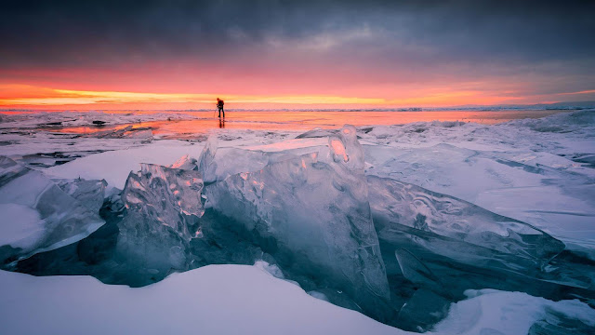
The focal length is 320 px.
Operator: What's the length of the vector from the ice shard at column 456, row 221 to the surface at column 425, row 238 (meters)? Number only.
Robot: 0.17
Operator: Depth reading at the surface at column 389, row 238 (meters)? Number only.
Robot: 1.46
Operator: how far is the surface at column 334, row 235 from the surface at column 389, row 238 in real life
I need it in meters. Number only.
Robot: 0.30
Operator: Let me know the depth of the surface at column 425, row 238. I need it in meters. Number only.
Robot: 1.44
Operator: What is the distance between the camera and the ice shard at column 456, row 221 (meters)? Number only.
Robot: 1.45
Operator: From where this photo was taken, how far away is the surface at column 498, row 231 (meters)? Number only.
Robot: 1.39
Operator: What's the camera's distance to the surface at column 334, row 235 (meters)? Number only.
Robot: 1.33
